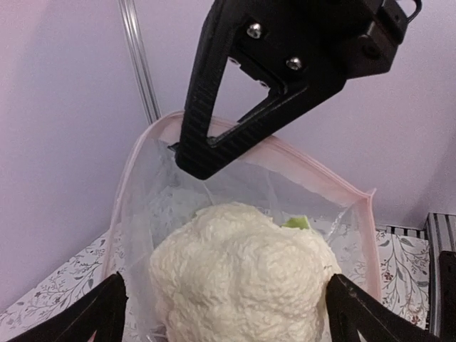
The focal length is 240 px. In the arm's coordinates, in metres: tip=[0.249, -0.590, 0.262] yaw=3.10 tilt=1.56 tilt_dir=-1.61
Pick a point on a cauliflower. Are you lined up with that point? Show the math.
Cauliflower: pixel (236, 277)
Where the gripper would land if lowered vertically: (226, 290)
Offset right in the picture ~ 0.006 m
Offset up in the picture ~ -0.002 m
Picture right, in the arm's axes = (cos(yaw), sin(yaw)) = (cos(3.10), sin(3.10)) = (-0.999, 0.042)
Picture up, in the arm's axes = (-sin(yaw), cos(yaw)) = (-0.042, -0.999)
Move = offset right * picture right + offset up * picture up = 0.006 * (-0.999, 0.042) + (-0.002) * (-0.042, -0.999) = (-0.006, 0.002) m
New position = tip + move = (0.249, -0.590) + (-0.006, 0.002) = (0.243, -0.588) m
Distance to move = sqrt((-0.006)**2 + 0.002**2) = 0.006 m
Lined up (within 0.02 m)? 0.006 < 0.02, so yes
